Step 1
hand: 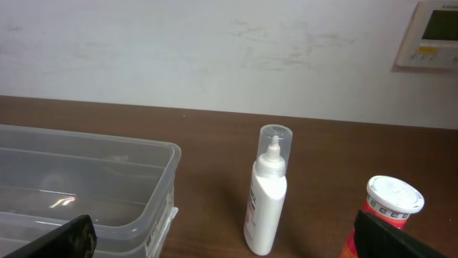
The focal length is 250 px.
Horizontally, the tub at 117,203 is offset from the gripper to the left.
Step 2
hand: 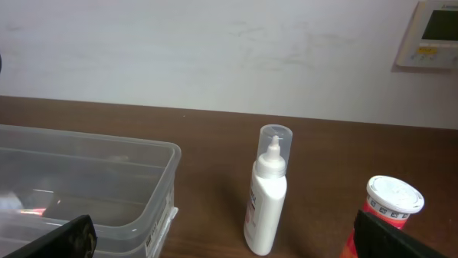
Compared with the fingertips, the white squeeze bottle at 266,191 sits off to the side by 4.8 cm right.
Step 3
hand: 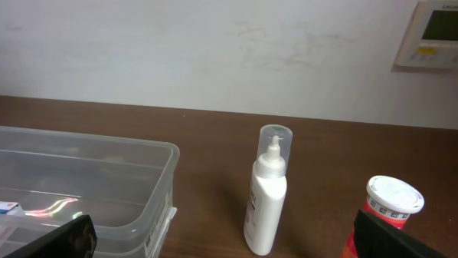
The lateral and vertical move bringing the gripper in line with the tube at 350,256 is 4.8 cm right and 0.3 cm down.
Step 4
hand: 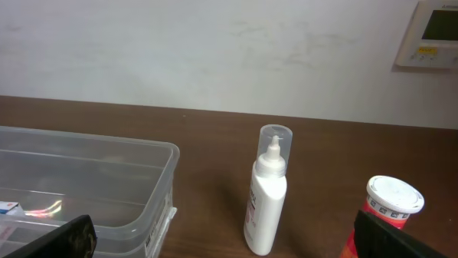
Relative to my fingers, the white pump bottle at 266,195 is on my right.
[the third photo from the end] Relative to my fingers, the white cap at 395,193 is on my right.
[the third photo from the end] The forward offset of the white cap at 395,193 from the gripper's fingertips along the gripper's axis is 6.8 cm.
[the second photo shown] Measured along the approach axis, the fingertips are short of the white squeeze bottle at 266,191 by 12.0 cm.
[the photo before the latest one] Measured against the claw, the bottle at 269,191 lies right.
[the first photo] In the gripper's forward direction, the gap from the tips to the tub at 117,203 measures 19.6 cm.
